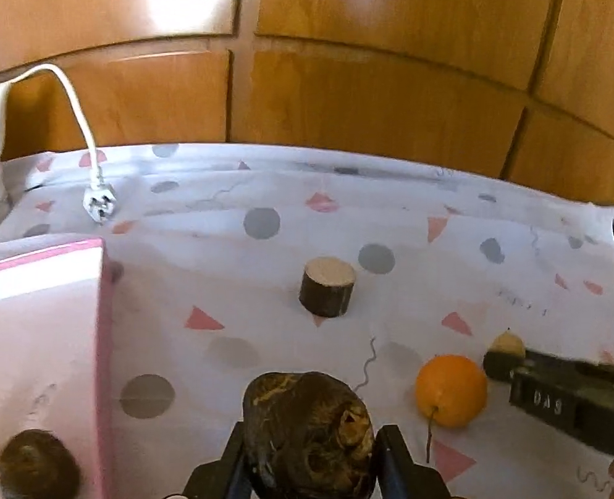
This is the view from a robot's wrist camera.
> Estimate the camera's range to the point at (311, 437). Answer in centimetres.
Roughly 8.4 centimetres from the viewpoint.
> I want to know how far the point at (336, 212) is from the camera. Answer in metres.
Maybe 0.325 metres.
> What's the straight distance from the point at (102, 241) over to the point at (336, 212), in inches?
About 7.4 inches.
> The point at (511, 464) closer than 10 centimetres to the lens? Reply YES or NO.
NO
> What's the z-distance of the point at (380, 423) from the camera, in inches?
It's about 7.1 inches away.
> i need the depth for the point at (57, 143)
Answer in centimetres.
Depth: 39.3 centimetres.
